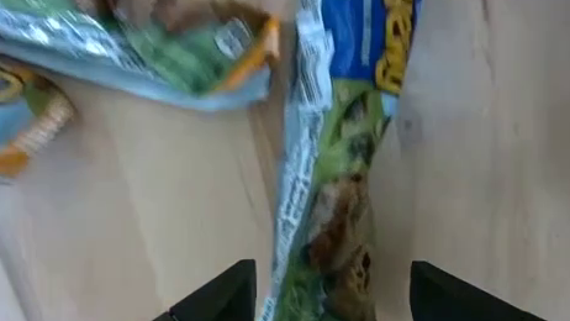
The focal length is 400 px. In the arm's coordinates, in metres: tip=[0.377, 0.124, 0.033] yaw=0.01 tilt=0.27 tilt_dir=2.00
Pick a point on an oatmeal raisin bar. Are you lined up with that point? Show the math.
Oatmeal raisin bar: pixel (331, 230)
Where the gripper would land: (334, 276)
Error right in the picture ≈ -0.001 m
Error up in the picture ≈ 0.013 m
Picture right, in the arm's axes = (cos(yaw), sin(yaw)) = (cos(0.01), sin(0.01)) = (1.000, 0.010)
Picture up, in the arm's axes = (-sin(yaw), cos(yaw)) = (-0.010, 1.000)
Move = error right * picture right + error up * picture up = -0.001 * (1.000, 0.010) + 0.013 * (-0.010, 1.000) = (-0.001, 0.013) m
New position = tip + move = (0.377, 0.124) + (-0.001, 0.013) = (0.376, 0.137) m
Distance to move = sqrt((-0.001)^2 + 0.013^2) = 0.013 m
Lined up (within 0.02 m)? 0.013 < 0.02, so yes
